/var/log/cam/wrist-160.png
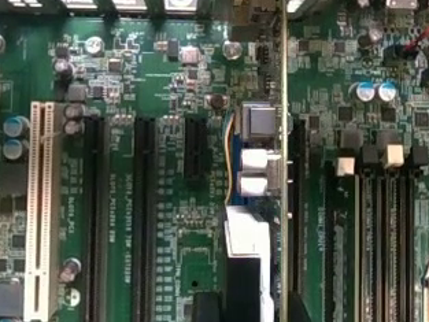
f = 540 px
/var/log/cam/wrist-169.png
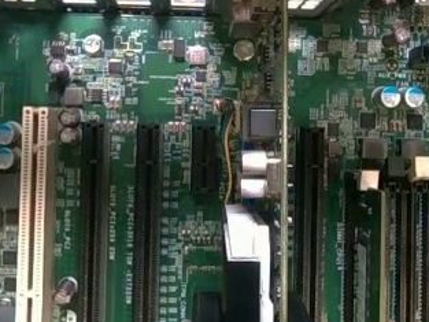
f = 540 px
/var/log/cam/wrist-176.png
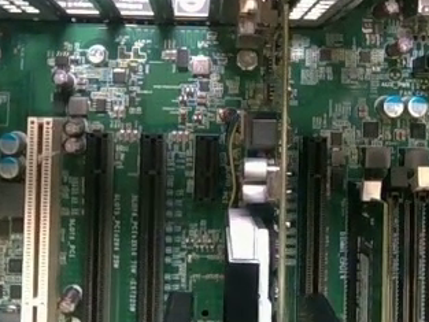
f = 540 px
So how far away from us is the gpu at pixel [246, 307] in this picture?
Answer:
Close to 5.6 inches.
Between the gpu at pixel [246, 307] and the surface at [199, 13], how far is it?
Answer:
roughly 4.3 inches
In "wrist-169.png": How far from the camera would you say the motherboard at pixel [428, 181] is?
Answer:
8.0 inches from the camera.
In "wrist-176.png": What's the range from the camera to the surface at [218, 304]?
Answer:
It's about 8.4 inches away.
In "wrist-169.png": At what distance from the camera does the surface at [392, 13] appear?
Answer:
8.2 inches or so.
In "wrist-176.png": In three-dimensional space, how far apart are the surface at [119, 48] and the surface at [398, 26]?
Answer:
Roughly 4.3 inches.
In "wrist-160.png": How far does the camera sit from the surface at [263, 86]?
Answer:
I'd say 8.9 inches.
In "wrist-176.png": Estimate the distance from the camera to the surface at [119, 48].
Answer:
Somewhere near 8.1 inches.
